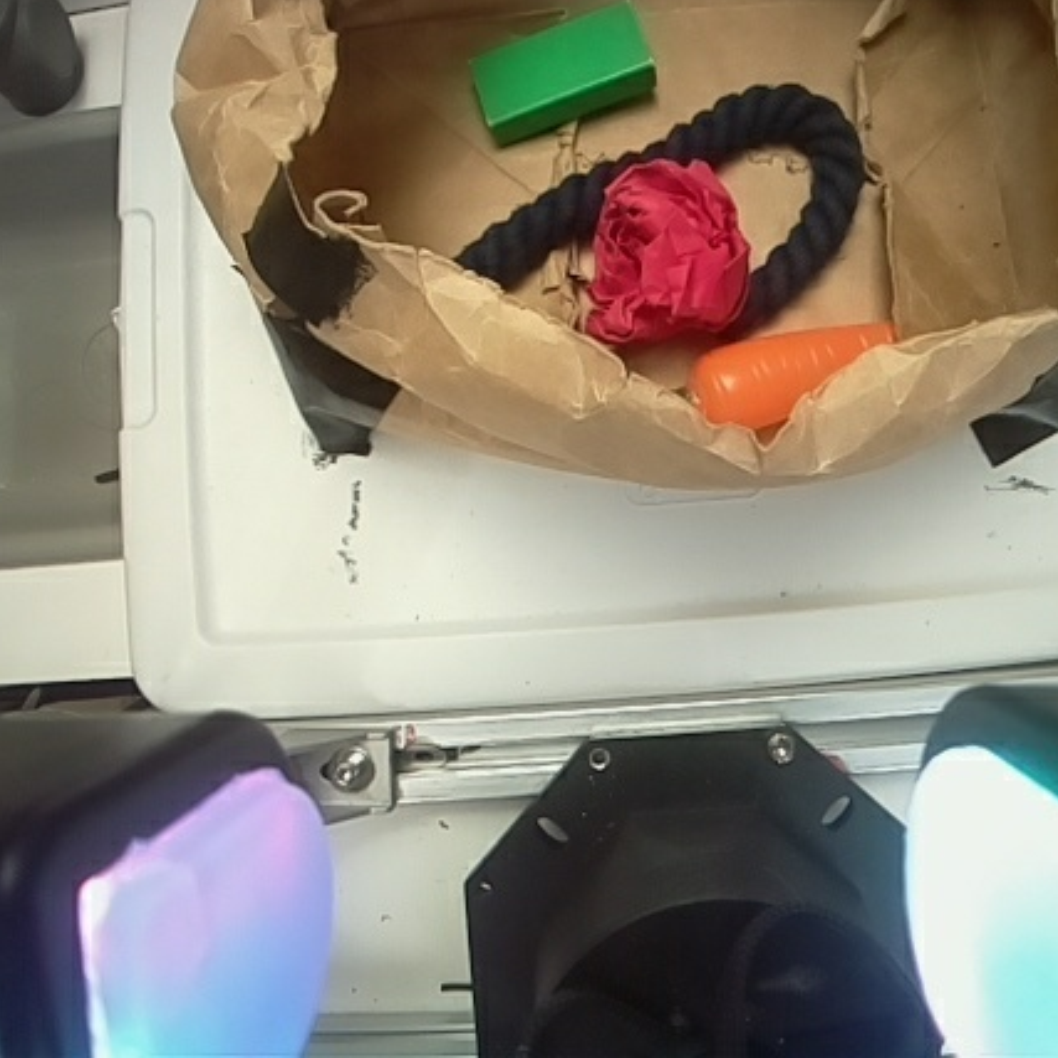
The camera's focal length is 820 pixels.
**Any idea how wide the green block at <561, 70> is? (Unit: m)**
It's about 0.033 metres across.

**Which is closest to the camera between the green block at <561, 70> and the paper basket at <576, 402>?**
The paper basket.

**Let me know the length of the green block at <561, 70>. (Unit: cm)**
close to 6.2 centimetres

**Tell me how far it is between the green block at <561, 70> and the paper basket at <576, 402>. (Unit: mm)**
It's about 176 millimetres.

